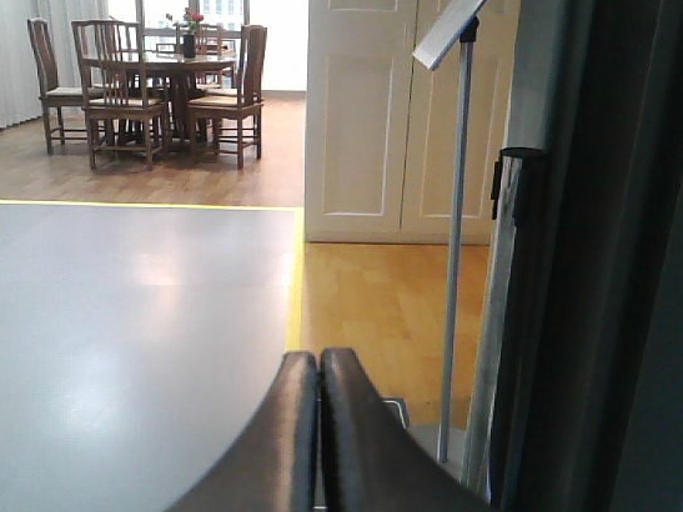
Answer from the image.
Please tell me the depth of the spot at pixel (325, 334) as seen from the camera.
Around 196 cm.

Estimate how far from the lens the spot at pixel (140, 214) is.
Around 297 cm.

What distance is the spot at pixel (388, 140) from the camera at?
Around 253 cm.

